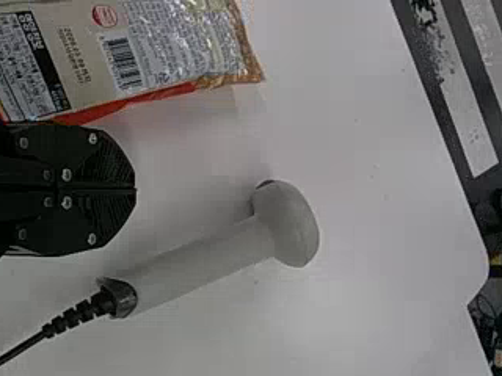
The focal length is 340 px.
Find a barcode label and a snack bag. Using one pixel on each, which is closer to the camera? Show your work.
Barcode label: pixel (126, 71), depth: about 22.5 cm
Snack bag: pixel (58, 58), depth: about 20.4 cm
Depths: 20.4 < 22.5
Closer: snack bag
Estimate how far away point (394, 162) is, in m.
0.422
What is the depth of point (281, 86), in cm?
34.7
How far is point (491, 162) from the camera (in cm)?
222.3
